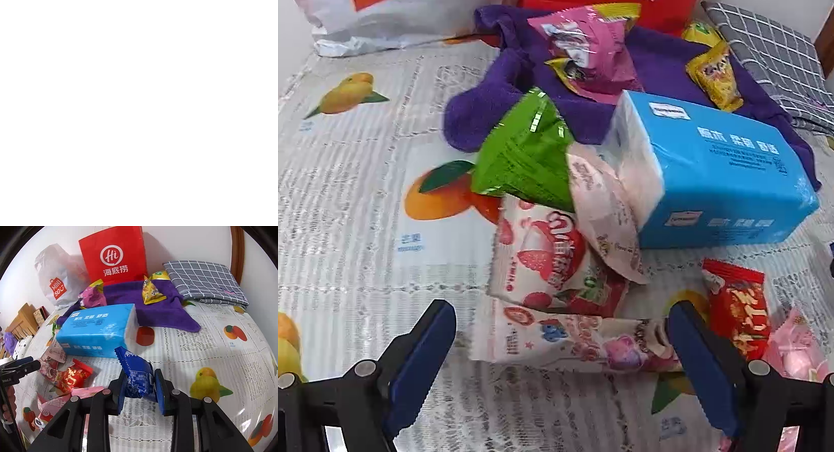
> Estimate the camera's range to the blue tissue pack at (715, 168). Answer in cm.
approx. 15.7 cm
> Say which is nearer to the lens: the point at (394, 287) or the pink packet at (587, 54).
the point at (394, 287)
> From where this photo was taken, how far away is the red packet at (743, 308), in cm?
approx. 15.2 cm
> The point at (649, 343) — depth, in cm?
approx. 13.3 cm
